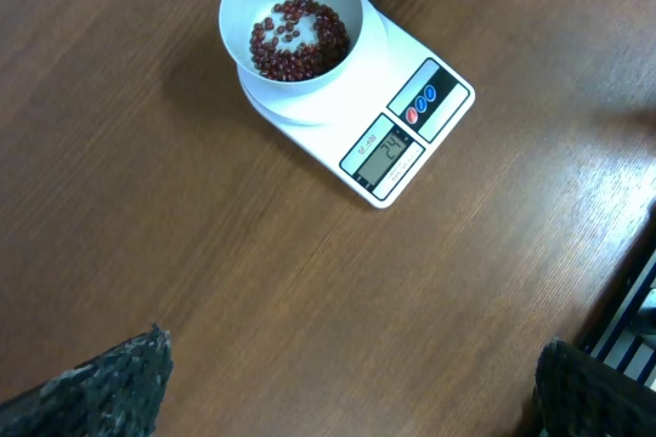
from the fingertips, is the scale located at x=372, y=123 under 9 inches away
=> No
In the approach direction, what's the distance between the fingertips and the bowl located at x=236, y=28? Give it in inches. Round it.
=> Approx. 12 inches.
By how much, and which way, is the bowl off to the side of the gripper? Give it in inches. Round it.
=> It's 4 inches left.
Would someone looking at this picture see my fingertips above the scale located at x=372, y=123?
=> No.
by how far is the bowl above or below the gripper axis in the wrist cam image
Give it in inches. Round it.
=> Around 3 inches up, I think.
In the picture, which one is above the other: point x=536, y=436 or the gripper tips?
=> In the picture, the gripper tips are above point x=536, y=436.
